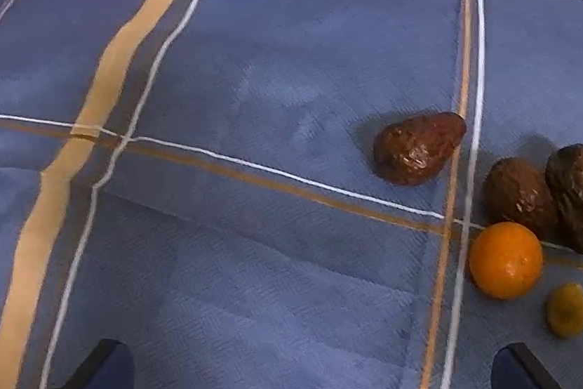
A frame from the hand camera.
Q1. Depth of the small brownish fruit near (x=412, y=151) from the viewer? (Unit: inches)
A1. 7.8 inches

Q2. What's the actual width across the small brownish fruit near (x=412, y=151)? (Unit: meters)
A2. 0.031 meters

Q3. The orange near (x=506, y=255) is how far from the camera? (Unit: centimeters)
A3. 17.4 centimeters

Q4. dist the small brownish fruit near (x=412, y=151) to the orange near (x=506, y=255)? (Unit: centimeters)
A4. 6.5 centimeters

